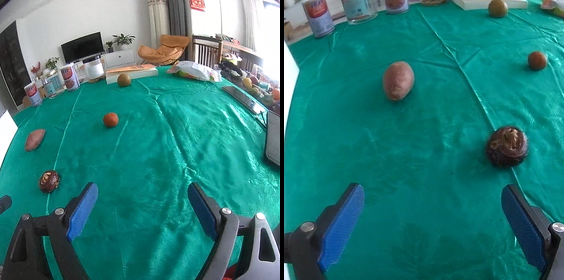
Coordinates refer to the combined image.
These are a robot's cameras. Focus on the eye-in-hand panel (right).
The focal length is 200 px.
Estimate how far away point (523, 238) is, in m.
0.08
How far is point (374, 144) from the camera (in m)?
0.21
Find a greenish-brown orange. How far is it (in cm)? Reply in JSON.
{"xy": [498, 8], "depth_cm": 38.5}
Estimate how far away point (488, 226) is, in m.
0.15
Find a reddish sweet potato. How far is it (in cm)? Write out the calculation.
Position in the image: (398, 81)
Edges: (382, 81), (414, 81)
Size in the image = 414 − 382 = 32 px
Real size ≈ 3.9 cm
Distance = focal length × real size / size in the image = 200 × 3.9 / 32 = 24.4 cm
